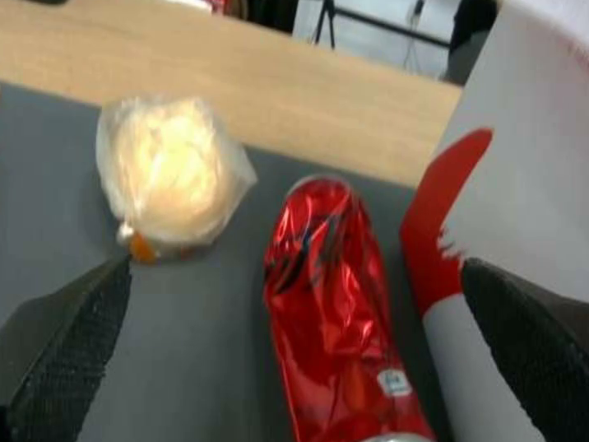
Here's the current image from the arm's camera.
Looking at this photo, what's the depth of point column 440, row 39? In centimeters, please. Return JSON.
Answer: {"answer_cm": 270.3}
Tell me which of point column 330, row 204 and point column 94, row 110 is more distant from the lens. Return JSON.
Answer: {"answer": "point column 94, row 110"}
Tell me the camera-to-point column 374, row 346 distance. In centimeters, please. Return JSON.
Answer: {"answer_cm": 17.2}
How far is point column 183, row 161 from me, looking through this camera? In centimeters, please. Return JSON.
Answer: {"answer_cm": 23.8}
